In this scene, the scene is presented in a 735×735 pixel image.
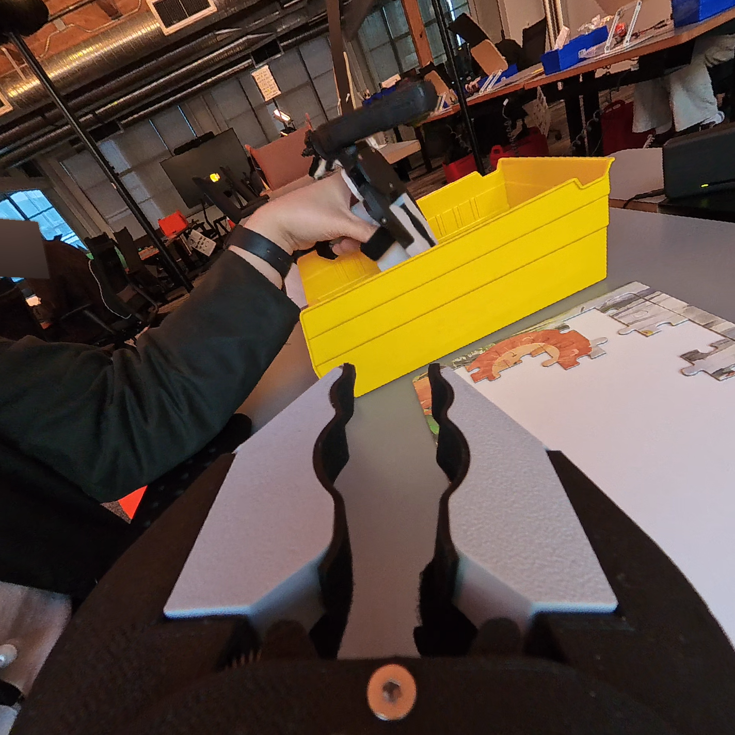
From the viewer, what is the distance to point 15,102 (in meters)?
5.138

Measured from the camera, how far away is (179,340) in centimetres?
40.1

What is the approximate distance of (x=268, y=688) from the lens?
48 mm

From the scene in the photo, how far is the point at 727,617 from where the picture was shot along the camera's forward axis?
14.0 centimetres

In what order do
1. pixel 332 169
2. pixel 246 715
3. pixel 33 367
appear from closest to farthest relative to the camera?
pixel 246 715, pixel 33 367, pixel 332 169

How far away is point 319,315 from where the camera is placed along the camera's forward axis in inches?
13.63

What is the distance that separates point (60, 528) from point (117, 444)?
7.4cm

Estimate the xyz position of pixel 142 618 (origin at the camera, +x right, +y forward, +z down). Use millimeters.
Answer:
(-33, 62, 38)

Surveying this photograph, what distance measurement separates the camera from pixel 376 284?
0.344m

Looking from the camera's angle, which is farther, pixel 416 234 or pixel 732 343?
pixel 416 234

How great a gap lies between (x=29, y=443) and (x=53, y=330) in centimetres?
310.8

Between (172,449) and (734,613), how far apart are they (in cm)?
40.0

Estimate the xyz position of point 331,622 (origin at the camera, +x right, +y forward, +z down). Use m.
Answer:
(-0.018, 0.212, 0.137)

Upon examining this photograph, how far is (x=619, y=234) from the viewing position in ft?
1.470

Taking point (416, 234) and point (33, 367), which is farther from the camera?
point (416, 234)

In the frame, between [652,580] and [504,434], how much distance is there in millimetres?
42

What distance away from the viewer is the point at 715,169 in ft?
1.389
